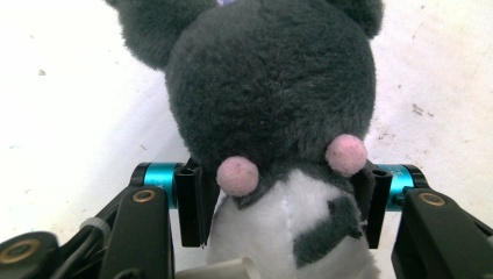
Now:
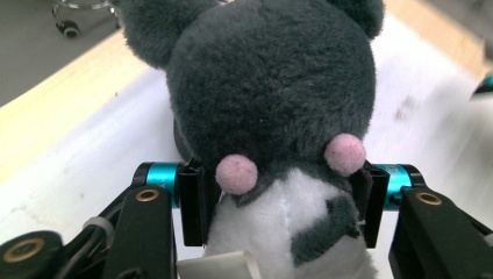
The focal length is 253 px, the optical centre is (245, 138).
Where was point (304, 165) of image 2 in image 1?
moved
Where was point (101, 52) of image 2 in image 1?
out of view
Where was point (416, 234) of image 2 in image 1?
on the gripper
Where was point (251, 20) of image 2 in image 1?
moved
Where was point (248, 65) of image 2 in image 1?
moved
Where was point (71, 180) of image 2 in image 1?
[20, 17]
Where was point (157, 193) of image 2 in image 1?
on the gripper
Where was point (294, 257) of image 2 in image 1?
moved
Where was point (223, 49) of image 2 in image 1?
moved
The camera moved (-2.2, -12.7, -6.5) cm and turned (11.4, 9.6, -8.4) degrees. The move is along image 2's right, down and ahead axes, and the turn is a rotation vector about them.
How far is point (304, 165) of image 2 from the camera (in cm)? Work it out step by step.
Same point in image 1: it moved, so can't triangulate
Depth by eye: about 7.2 cm
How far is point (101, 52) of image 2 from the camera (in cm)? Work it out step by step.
Same point in image 1: out of view, so can't triangulate
Depth by eye: about 32.4 cm
